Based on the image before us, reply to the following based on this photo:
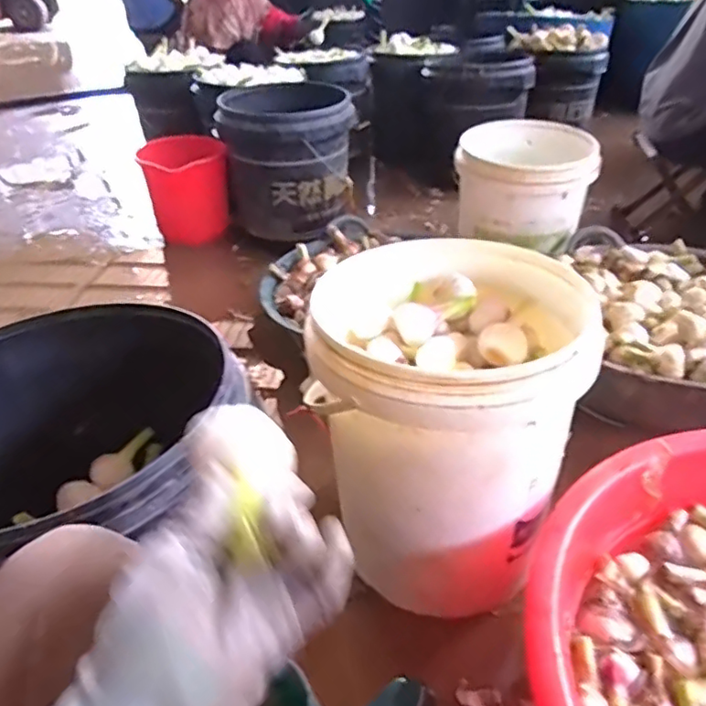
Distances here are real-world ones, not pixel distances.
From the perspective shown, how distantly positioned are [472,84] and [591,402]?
45.70 inches

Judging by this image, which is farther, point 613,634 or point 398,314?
point 398,314

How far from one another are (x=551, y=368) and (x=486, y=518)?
0.194 m

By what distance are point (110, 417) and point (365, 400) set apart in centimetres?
36.8

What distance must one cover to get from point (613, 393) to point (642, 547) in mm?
304

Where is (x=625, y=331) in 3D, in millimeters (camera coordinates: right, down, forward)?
(438, -34, 952)

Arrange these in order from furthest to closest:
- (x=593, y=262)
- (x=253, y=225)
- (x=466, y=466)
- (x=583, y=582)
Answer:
1. (x=253, y=225)
2. (x=593, y=262)
3. (x=583, y=582)
4. (x=466, y=466)

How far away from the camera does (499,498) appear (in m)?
0.632

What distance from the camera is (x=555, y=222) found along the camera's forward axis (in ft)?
4.042

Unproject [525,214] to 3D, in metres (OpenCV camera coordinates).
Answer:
(0.358, -0.288, 1.233)

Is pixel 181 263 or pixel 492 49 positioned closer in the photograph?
pixel 181 263

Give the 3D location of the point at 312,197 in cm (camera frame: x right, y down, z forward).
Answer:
(-10.3, -39.4, 150.0)

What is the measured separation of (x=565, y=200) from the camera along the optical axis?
47.75 inches

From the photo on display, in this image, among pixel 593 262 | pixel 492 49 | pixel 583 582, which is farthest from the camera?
pixel 492 49

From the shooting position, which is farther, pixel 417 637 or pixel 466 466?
pixel 417 637

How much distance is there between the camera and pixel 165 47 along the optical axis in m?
1.938

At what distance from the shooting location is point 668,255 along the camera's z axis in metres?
1.190

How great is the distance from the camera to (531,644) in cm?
52.2

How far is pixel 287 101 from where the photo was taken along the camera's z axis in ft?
5.277

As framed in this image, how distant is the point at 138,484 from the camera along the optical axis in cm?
43.8

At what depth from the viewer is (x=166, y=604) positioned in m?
0.262

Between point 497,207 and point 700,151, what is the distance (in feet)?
1.863

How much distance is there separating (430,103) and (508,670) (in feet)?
5.399
